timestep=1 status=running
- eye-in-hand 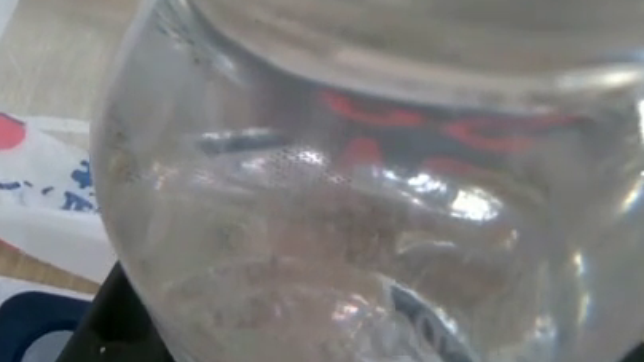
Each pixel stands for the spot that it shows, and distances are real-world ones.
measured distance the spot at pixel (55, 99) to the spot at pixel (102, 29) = 6.1 centimeters.
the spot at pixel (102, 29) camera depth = 31.5 centimeters.
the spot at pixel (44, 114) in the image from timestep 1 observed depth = 27.1 centimeters.
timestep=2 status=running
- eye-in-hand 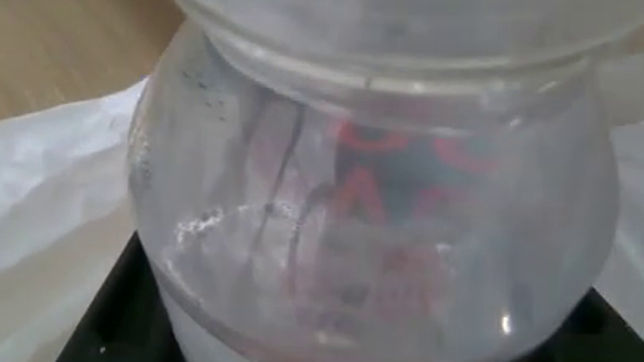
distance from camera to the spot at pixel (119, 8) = 35.9 centimeters.
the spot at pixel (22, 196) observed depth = 17.3 centimeters.
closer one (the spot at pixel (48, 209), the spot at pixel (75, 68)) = The spot at pixel (48, 209).
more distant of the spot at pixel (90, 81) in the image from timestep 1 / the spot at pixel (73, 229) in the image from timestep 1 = The spot at pixel (90, 81) in the image from timestep 1.
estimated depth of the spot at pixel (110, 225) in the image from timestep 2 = 19.7 centimeters.
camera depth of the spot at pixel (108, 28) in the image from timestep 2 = 34.5 centimeters.
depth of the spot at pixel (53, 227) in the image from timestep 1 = 16.6 centimeters.
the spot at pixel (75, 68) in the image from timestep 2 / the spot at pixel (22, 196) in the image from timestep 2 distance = 16.8 centimeters.
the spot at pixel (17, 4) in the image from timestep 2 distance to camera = 35.3 centimeters.
